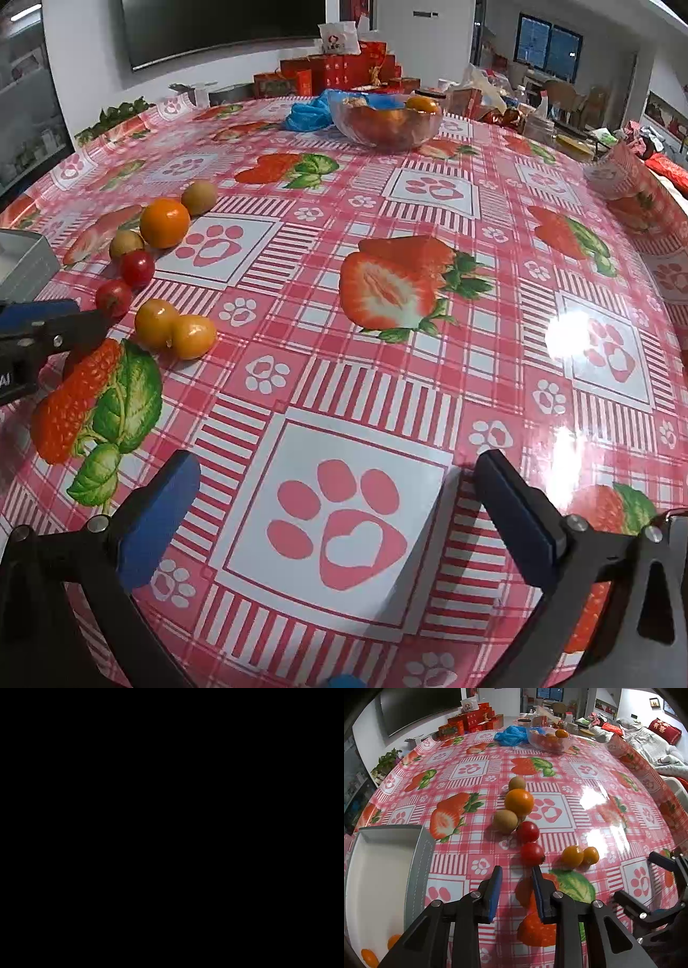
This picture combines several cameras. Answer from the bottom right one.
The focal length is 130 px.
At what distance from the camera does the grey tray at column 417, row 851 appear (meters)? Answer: Its depth is about 0.105 meters.
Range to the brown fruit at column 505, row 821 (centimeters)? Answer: 13.9 centimeters from the camera.
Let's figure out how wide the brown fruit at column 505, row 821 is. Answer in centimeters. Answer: 2.8 centimeters or so.
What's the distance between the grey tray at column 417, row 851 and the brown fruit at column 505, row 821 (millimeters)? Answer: About 100 millimeters.
